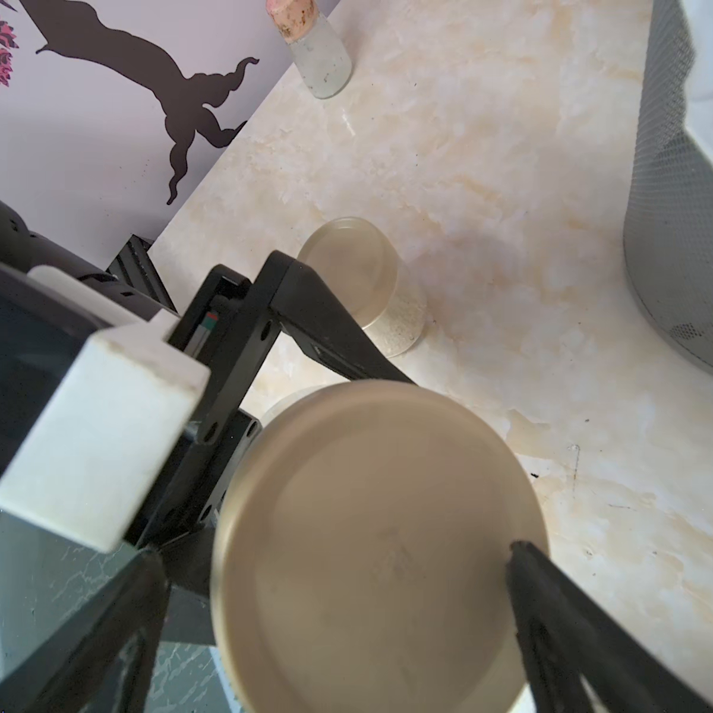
Along the tool axis, the beige lid at (347, 251) sits beyond the tool tip by 23.5 cm.
Aiming the tool tip at the beige lid at (347, 251) without moving forward requires 0.6 cm right and 1.2 cm up.
